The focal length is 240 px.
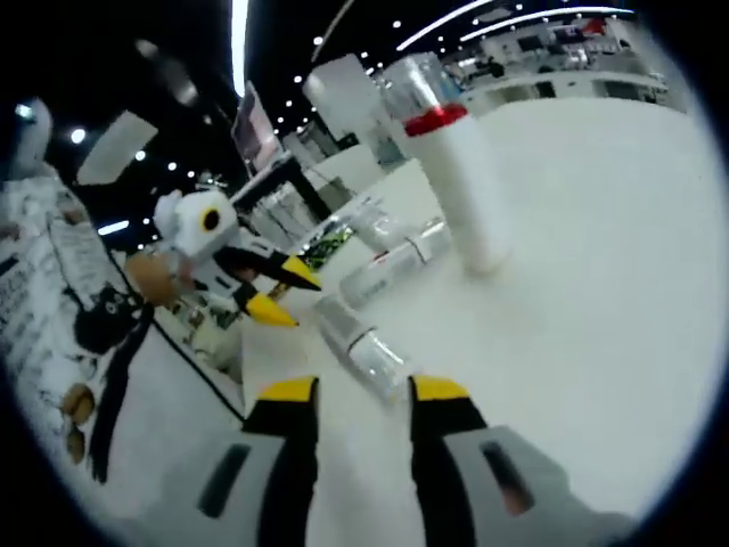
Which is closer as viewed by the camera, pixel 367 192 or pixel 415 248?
pixel 415 248

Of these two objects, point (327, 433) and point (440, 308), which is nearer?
point (327, 433)

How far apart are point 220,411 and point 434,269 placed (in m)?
0.251

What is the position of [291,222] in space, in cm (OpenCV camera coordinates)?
(-54.5, -36.4, 168.1)

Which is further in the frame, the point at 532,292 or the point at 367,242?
the point at 367,242

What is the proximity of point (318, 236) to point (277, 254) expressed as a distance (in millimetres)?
227

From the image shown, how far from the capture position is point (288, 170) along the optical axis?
62.4 centimetres

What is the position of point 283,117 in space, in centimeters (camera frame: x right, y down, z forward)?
(-161.6, -304.5, 380.0)

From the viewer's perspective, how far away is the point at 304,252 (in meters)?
0.442

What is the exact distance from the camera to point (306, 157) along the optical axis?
14.288ft

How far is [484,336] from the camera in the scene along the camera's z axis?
140mm

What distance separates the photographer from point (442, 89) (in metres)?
0.107

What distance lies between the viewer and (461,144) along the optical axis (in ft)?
0.397

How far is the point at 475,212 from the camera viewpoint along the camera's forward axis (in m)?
0.146

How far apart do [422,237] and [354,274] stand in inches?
2.86

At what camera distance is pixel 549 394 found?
86mm

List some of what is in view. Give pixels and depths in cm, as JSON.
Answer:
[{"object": "tall bottle", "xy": [461, 194], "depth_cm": 14.1}, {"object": "silver bottle", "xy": [359, 336], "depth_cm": 16.0}]

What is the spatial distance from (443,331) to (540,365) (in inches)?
2.98
